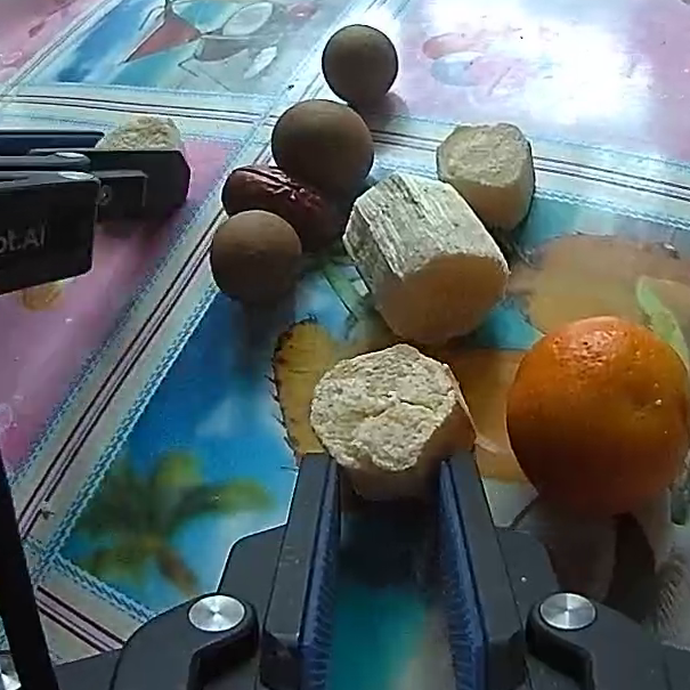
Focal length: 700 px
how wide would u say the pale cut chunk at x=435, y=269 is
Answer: ~2.6 cm
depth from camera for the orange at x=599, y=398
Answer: ~10.8 cm
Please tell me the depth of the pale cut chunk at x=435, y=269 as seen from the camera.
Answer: ~13.5 cm
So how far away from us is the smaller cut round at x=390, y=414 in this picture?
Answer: ~12.4 cm
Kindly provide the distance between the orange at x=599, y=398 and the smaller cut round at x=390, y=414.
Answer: ~3.7 cm
